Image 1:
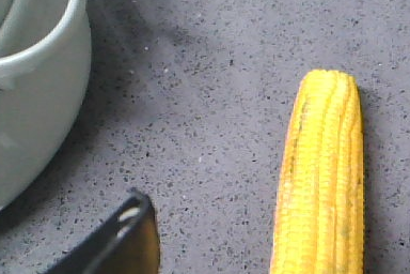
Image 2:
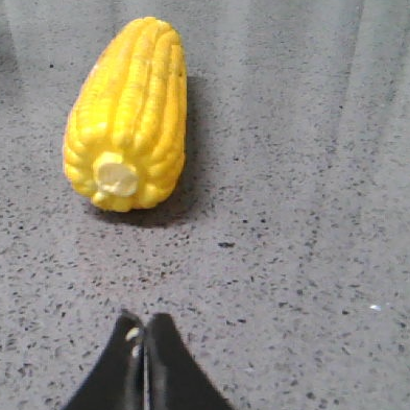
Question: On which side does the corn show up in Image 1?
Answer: Right

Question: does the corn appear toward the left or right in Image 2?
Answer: Left

